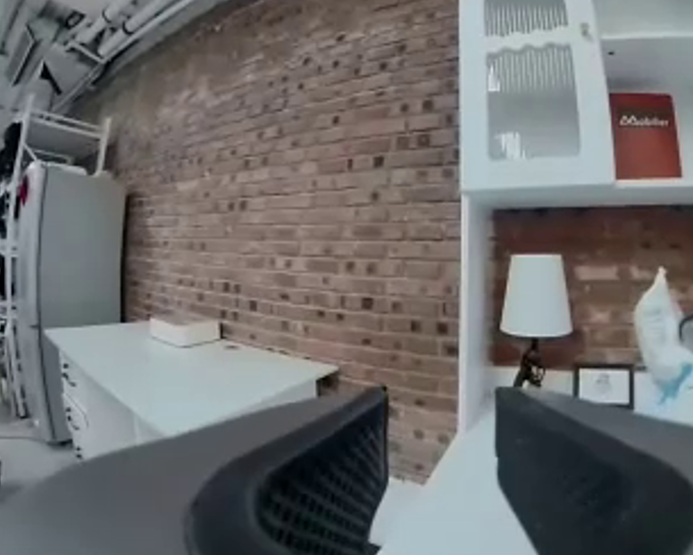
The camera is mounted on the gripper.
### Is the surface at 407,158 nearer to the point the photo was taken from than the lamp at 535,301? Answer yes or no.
No.

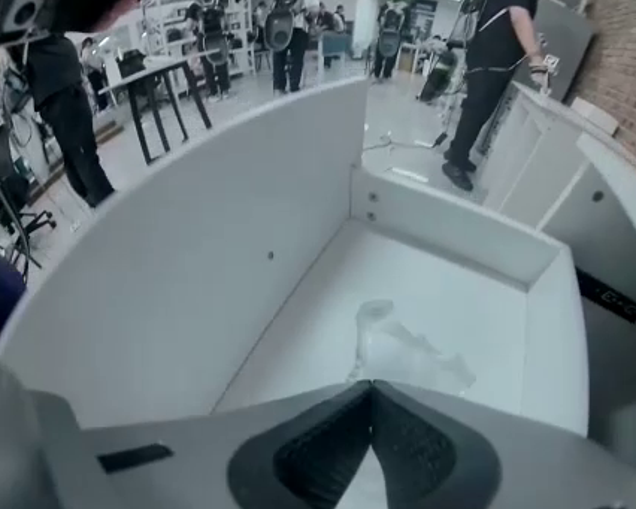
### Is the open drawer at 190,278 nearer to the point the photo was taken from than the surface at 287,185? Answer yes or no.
Yes.

